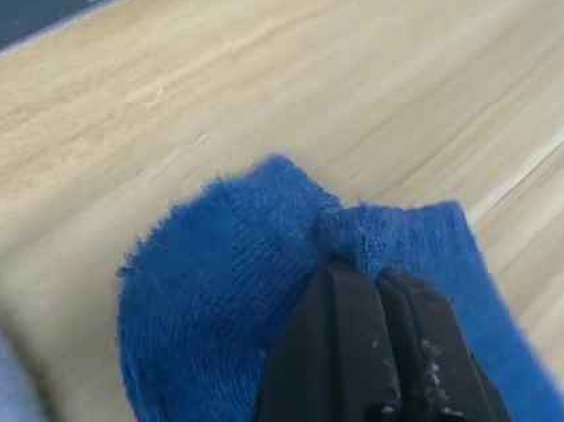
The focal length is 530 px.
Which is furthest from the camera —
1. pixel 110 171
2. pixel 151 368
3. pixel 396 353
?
pixel 110 171

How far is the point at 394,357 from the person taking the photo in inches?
2.72

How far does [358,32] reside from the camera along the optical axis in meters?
0.202

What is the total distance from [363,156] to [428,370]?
11.6 cm

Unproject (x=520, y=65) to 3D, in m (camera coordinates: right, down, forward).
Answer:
(0.092, -0.056, 0.202)

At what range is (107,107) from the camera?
6.77 inches

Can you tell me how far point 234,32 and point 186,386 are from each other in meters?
0.140

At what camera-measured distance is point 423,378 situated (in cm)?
6.3

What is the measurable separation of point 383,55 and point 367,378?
0.520ft

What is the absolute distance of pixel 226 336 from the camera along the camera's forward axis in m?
0.099

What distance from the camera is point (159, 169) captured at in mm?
161

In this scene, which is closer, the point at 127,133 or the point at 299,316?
the point at 299,316

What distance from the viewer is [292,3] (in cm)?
20.8

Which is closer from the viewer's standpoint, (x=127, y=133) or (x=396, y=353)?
(x=396, y=353)

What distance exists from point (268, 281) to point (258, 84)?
98 millimetres

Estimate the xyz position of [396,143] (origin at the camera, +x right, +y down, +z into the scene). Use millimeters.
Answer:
(38, -23, 178)

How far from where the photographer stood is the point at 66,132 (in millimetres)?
165

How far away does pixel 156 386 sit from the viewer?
0.094 metres

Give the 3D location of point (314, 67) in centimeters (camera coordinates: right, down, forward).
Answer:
(1.1, -5.1, 19.1)

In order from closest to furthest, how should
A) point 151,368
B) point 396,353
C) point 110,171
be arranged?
point 396,353, point 151,368, point 110,171

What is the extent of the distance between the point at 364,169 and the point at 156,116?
6.8cm

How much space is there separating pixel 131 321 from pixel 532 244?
0.128 metres

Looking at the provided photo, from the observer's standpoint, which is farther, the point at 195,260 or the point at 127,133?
the point at 127,133
